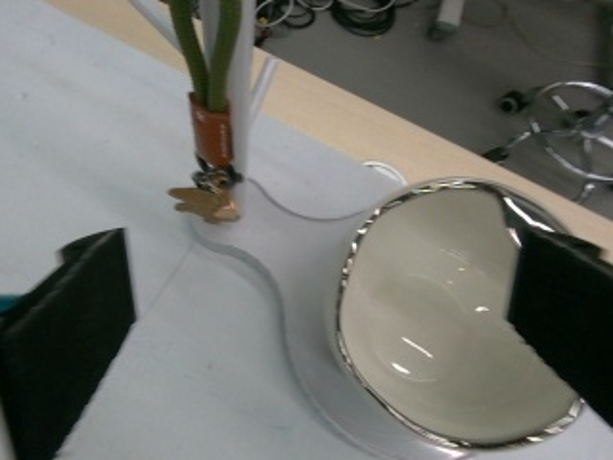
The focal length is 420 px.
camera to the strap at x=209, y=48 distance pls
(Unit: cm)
15.9 centimetres from the camera.
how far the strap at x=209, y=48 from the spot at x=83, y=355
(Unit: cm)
12.9 centimetres
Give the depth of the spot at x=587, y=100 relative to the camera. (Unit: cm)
Depth: 128.7 centimetres.
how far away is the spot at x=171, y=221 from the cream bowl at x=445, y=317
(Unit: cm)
I get 19.6 centimetres.
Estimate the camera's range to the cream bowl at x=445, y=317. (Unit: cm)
I'd estimate 26.8 centimetres.
